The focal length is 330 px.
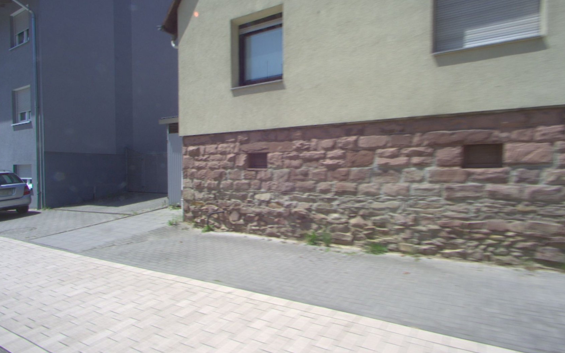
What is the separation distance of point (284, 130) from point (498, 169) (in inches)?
136

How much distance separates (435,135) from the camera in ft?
16.1

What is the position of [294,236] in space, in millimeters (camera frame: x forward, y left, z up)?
(6202, -227, -1091)

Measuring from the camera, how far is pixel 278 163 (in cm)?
633

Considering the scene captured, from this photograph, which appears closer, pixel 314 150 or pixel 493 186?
pixel 493 186

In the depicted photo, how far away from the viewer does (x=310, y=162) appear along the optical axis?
602cm

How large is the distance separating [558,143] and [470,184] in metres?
1.07

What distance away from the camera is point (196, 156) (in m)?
7.45

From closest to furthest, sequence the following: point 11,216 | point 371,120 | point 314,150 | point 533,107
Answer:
1. point 533,107
2. point 371,120
3. point 314,150
4. point 11,216

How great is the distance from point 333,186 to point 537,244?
2896mm

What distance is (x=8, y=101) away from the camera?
12752mm

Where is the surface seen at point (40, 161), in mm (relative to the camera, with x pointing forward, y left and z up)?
(11223, 8417, 489)

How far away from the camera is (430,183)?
5.00m

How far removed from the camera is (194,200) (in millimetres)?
7536

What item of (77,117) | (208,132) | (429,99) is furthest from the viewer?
(77,117)

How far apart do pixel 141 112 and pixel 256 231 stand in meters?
10.4

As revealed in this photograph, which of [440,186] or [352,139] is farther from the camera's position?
[352,139]

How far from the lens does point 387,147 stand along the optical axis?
530 cm

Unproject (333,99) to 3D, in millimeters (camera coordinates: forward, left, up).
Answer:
(5699, -863, 1268)

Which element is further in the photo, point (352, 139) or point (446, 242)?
point (352, 139)

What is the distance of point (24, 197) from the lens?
33.0 ft

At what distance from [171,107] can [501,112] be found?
14252 mm

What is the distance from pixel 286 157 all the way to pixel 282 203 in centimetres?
86
